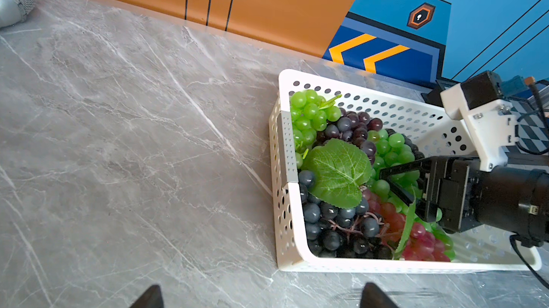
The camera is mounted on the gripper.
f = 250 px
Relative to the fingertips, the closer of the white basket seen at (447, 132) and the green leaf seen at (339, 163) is the green leaf.
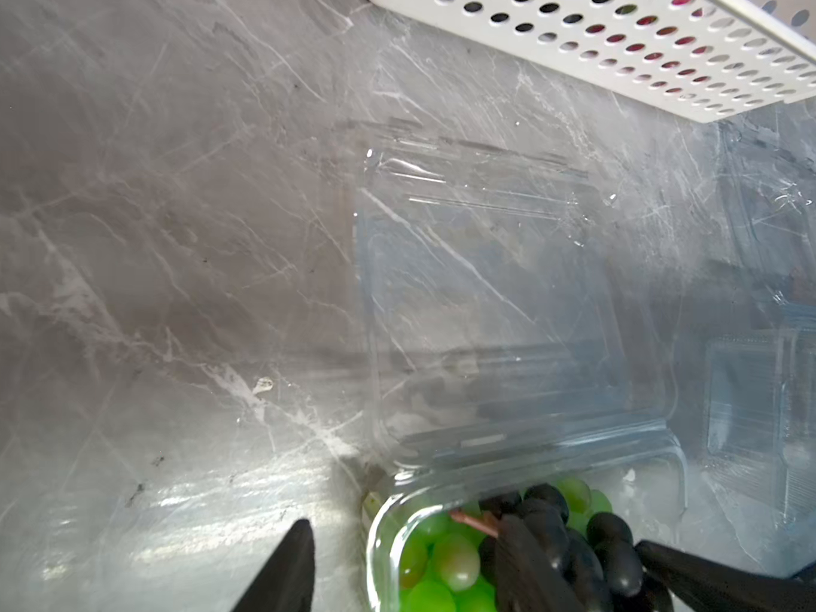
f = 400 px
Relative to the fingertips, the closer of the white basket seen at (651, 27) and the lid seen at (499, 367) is the lid.
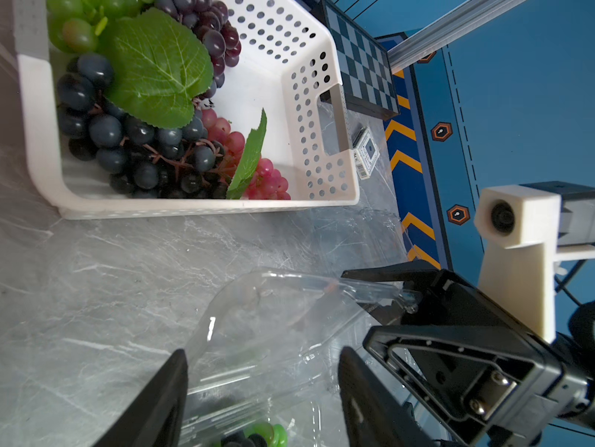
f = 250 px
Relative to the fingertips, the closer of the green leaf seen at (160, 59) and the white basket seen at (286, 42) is the green leaf.
